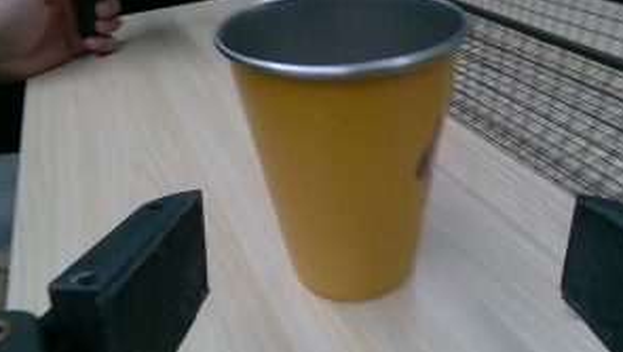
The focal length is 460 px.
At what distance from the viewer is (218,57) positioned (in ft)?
1.443

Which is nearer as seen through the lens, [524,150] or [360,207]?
[360,207]

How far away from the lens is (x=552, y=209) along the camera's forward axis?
9.23 inches

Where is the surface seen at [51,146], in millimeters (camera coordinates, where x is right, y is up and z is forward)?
(-179, 20, 327)

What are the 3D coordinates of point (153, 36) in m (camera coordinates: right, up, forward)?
(-0.169, 0.150, 0.504)

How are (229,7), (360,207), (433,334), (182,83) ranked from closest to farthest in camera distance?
(360,207) → (433,334) → (182,83) → (229,7)

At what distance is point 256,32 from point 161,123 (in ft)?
0.613

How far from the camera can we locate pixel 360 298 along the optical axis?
196 millimetres

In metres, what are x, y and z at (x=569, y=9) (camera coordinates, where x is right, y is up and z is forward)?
(0.286, 0.185, 0.492)

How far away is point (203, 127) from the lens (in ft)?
1.095

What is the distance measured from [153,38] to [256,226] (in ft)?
1.100

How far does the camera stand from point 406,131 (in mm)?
144

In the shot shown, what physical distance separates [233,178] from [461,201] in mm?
133

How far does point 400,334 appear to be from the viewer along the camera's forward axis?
0.183m

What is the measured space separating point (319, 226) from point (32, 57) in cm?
38.3

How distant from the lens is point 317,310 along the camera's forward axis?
0.643 feet

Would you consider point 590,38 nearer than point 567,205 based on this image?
No

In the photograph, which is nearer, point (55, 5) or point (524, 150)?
point (524, 150)

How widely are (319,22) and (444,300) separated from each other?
13.0 cm

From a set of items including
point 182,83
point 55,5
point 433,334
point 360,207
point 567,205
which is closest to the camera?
point 360,207

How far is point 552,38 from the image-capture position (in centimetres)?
21.6

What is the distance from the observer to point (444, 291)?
0.197 meters

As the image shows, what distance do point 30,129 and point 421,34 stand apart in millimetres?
304
